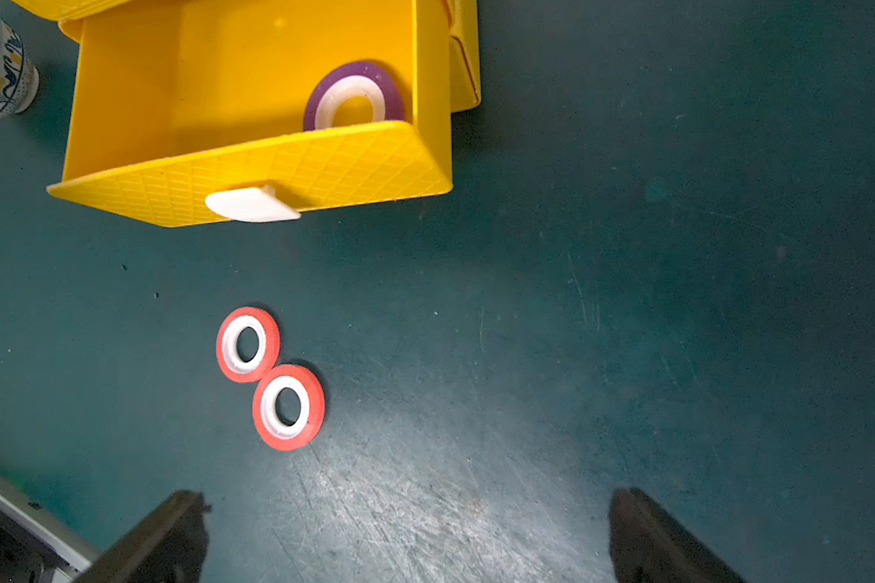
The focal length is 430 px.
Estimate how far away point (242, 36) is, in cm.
25.5
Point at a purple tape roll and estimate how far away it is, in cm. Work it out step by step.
Position in the image: (360, 80)
Edges: (309, 98), (397, 88)
Apparent size = sqrt((397 - 309)^2 + (98 - 88)^2) = 89 px
Physical size ≈ 4.6 cm
Depth = focal length * physical size / apparent size = 430 * 4.6 / 89 = 22.2 cm
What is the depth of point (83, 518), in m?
0.35
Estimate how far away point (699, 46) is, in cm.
25.2
